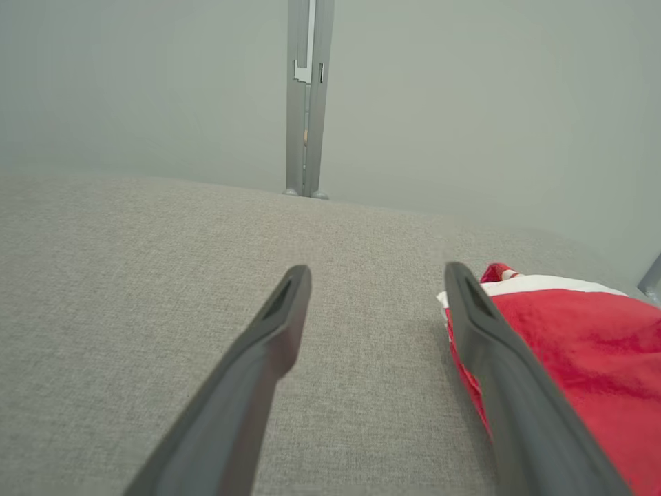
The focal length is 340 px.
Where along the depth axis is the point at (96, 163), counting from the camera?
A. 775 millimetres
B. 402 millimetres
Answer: A
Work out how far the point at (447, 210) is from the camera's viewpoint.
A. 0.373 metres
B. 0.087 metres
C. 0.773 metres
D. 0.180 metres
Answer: C
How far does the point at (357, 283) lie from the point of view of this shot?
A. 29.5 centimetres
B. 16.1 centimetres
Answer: A
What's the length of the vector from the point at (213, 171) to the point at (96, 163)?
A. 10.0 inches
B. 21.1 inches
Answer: A
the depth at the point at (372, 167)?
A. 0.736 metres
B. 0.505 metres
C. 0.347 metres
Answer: A
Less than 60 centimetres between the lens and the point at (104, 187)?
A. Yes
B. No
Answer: A
